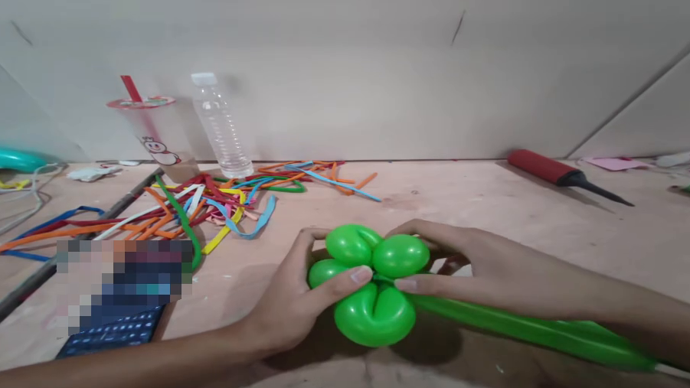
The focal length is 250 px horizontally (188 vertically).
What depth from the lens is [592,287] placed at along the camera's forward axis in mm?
161

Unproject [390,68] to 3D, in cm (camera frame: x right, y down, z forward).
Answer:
(11.6, -43.3, 70.8)

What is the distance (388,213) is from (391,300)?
0.783 ft

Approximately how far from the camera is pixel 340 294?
0.168 metres

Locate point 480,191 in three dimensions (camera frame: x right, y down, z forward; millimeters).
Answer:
(252, -4, 492)

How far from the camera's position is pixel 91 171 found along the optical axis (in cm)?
46.4

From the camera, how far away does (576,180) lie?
1.638 feet

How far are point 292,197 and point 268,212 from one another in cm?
6.2

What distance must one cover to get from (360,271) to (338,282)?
0.74 inches

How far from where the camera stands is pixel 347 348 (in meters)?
0.211

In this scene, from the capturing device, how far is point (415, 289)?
180mm

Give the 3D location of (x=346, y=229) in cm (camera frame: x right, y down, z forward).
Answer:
(0.1, 4.2, 21.3)

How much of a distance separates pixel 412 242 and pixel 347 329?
0.099 meters

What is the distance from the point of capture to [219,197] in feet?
1.325

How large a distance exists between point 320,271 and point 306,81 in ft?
2.221

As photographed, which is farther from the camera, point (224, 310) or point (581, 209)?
point (581, 209)

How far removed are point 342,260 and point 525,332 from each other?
169mm

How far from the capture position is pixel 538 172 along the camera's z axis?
1.822 feet

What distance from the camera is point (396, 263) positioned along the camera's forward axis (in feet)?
0.632
